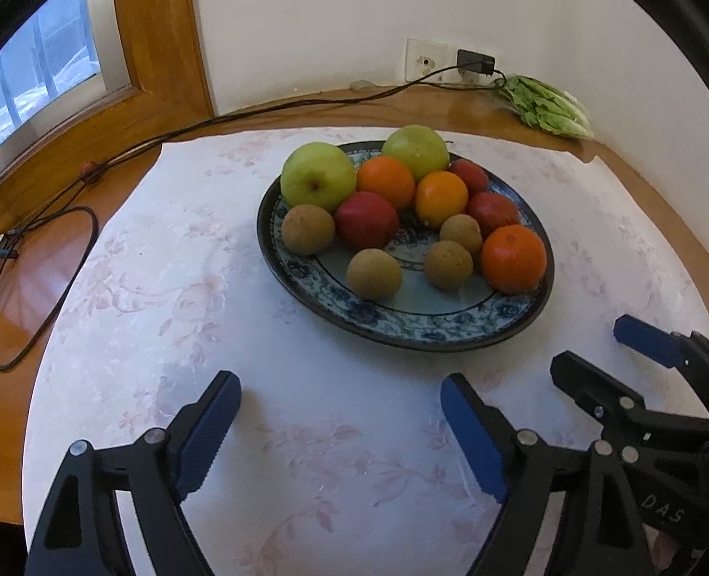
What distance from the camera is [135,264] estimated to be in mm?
155

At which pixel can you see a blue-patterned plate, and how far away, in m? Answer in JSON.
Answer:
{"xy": [399, 326], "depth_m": 0.127}

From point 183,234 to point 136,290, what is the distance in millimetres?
50

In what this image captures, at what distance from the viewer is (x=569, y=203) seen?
0.22m

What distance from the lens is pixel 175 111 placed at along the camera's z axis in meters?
0.29

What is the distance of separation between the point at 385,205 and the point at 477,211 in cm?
5.4

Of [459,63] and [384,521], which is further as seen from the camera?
[459,63]

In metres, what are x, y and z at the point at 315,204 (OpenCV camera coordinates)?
(-0.020, -0.044, 0.150)

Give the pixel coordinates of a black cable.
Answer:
[254, 111]

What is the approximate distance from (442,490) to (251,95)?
47.5cm

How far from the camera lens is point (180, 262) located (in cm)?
15.7

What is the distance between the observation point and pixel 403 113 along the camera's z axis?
1.109 feet

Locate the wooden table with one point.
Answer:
[38, 266]

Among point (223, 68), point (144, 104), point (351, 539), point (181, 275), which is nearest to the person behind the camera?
point (351, 539)

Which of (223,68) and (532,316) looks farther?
(223,68)

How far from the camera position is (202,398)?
0.09 metres

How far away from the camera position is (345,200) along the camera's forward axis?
0.477ft

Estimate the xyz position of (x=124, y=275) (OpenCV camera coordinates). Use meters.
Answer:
(-0.147, -0.009, 0.149)

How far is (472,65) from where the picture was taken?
0.40 meters

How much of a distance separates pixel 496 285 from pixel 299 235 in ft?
0.32
